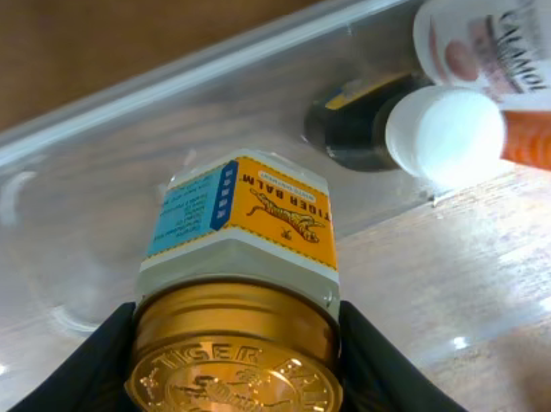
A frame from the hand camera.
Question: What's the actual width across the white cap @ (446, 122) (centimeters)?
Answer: 3.5

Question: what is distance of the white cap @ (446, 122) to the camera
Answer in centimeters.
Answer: 13.1

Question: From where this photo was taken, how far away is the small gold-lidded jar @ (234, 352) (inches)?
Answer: 2.7

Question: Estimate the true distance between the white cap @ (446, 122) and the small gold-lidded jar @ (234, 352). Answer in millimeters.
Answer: 99

